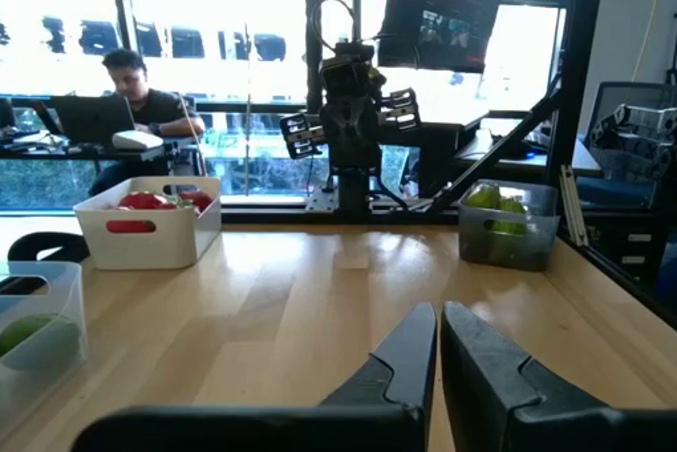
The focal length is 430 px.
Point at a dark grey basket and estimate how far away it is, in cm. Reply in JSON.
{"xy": [519, 251], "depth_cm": 59.7}
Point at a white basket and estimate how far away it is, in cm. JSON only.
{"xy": [167, 247], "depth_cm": 55.6}
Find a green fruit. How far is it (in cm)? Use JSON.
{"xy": [29, 325], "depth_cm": 34.2}
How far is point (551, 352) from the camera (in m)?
0.419
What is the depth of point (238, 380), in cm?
36.4
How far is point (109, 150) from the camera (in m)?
1.978
